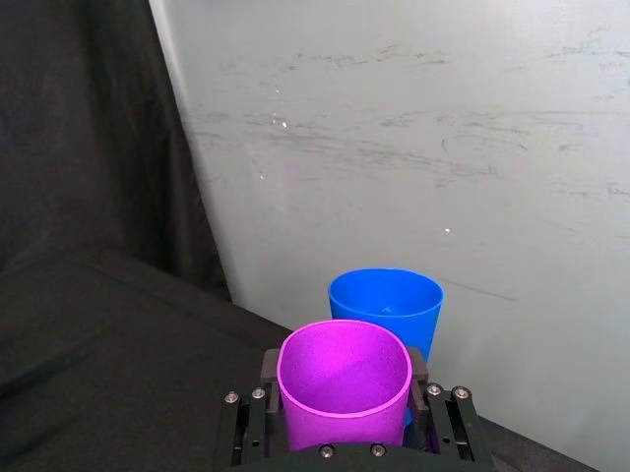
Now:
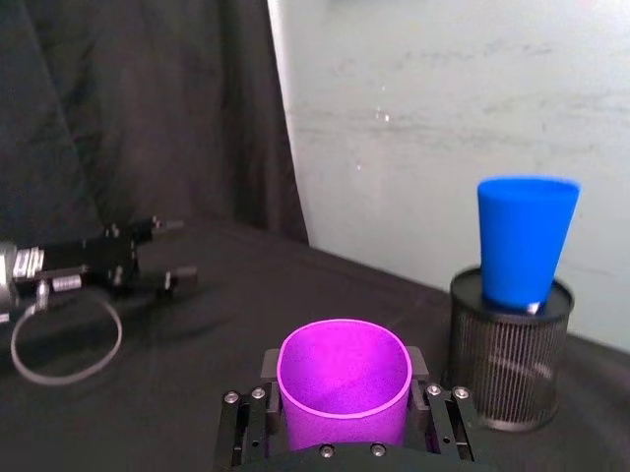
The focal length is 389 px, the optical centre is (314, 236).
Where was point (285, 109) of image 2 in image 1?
[180, 110]
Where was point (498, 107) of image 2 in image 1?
[396, 120]
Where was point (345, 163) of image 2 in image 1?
[247, 172]
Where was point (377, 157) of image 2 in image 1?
[279, 167]
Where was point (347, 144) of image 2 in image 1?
[248, 151]
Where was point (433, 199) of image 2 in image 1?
[339, 214]
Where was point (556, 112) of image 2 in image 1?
[454, 130]
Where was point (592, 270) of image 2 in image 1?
[496, 295]
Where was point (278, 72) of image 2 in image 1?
[163, 68]
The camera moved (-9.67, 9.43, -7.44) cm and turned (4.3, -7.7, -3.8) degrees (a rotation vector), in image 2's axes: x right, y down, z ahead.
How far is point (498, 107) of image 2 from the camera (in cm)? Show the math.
Same point in image 1: (396, 120)
Lens distortion: small
Without the rotation = (396, 120) rotated by (-4.3, 7.7, 3.8) degrees = (457, 155)
Shift in y = 155 - 107 = 48 px
Pixels from centre = 155 - 236 = -81 px
Depth = (focal length × move down - pixels from centre × move ahead) / shift = (389 × 9.43 - (-81) × (-7.44)) / 48 = (3668.27 - 602.64) / 48 = 3065.63 / 48 = 63.9 cm
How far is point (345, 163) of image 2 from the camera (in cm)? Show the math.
Same point in image 1: (247, 172)
Lens distortion: small
Without the rotation = (247, 172) rotated by (-4.3, 7.7, 3.8) degrees = (304, 200)
Shift in x = 304 - 345 = -41 px
Pixels from centre = 304 - 314 = -10 px
Depth = (focal length × move right - pixels from centre × move ahead) / shift = (389 × (-9.67) - (-10) × (-7.44)) / (-41) = (-3761.63 - 74.4) / (-41) = -3836.03 / (-41) = 93.6 cm
